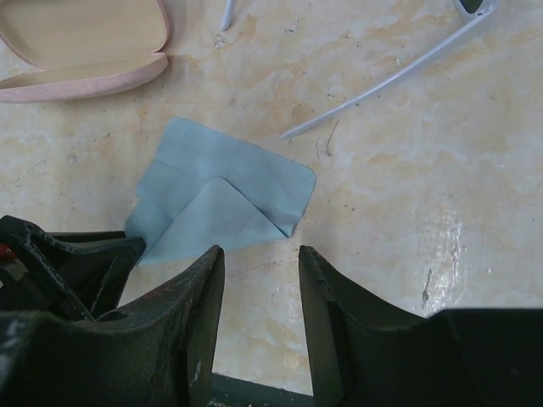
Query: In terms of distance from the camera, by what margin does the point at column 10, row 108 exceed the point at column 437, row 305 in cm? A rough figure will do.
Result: 10 cm
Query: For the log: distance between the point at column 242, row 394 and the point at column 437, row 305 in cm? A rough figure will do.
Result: 16 cm
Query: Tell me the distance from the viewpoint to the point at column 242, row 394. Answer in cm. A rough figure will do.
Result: 26 cm
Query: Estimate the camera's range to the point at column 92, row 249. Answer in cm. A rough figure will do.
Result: 22 cm
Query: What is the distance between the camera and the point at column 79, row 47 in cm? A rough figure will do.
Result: 30 cm
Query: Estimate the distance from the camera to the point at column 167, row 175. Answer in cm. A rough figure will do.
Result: 28 cm
